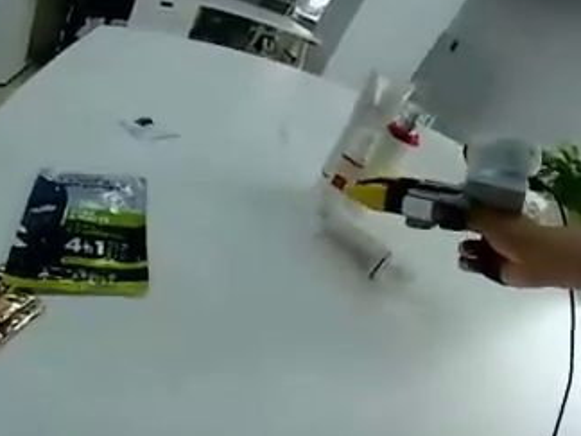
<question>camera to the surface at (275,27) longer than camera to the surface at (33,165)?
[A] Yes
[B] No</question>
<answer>A</answer>
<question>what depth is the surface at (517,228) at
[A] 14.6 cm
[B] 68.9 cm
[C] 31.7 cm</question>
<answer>C</answer>
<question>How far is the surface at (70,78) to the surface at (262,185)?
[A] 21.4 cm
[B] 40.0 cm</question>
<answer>B</answer>
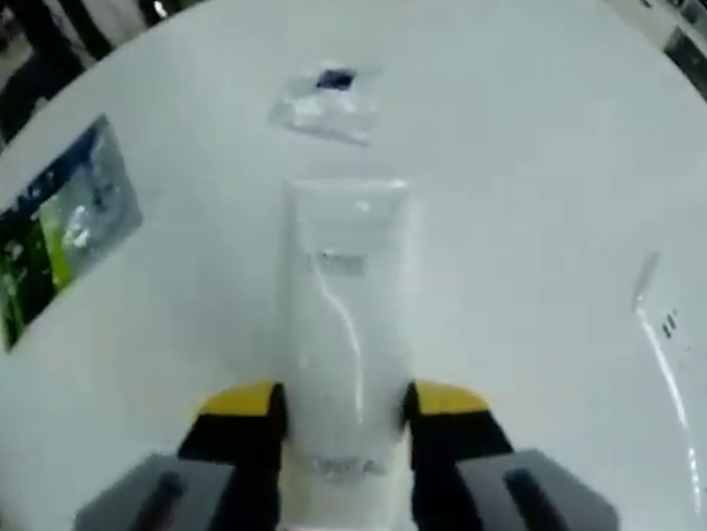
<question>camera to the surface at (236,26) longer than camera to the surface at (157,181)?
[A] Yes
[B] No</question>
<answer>A</answer>
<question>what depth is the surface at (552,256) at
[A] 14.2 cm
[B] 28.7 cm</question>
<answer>A</answer>
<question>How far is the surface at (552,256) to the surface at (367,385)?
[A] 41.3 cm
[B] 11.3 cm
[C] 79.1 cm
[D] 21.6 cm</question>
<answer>B</answer>
